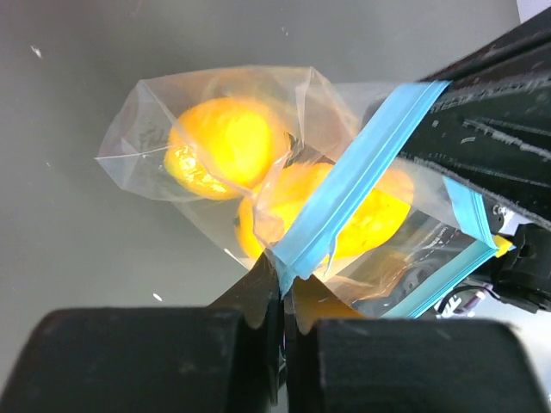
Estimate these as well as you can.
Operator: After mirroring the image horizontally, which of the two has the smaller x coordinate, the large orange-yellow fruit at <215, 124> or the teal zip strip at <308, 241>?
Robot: The teal zip strip
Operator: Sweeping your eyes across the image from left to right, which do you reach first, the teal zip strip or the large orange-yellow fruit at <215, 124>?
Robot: The large orange-yellow fruit
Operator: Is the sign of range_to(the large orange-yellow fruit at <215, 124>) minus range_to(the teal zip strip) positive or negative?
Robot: Positive
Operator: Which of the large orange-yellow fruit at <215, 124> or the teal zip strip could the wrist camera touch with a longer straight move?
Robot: The large orange-yellow fruit
